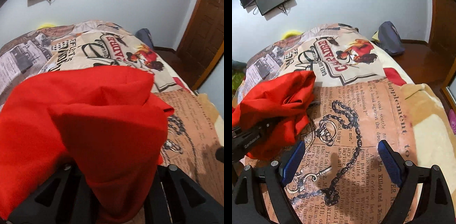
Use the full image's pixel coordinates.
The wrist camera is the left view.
Q1. Ranking the surface at column 180, row 74 and the surface at column 142, row 90 by distance from the camera, which comes out farther?
A1. The surface at column 180, row 74.

Q2. At what distance from the camera does the surface at column 85, row 61 appear?
A2. Around 214 millimeters.

Q3. Is distance camera to the surface at column 95, row 38 smaller than 100 millimeters?
A3. No.

Q4. How much farther than the surface at column 197, row 97 is the surface at column 190, row 79 from the camera?
A4. Around 903 millimeters.

Q5. Looking at this photo, what's the depth of the surface at column 156, row 33?
A5. Around 1134 millimeters.

Q6. The surface at column 95, row 38 is how far from the surface at column 142, row 90?
A6. Around 313 millimeters.

Q7. I'd like to know the distance between the surface at column 85, row 61 and the surface at column 197, row 97.
A7. Around 312 millimeters.

Q8. What is the true 3D distance from the surface at column 190, row 79 to the surface at column 156, row 33?
A8. Around 858 millimeters.

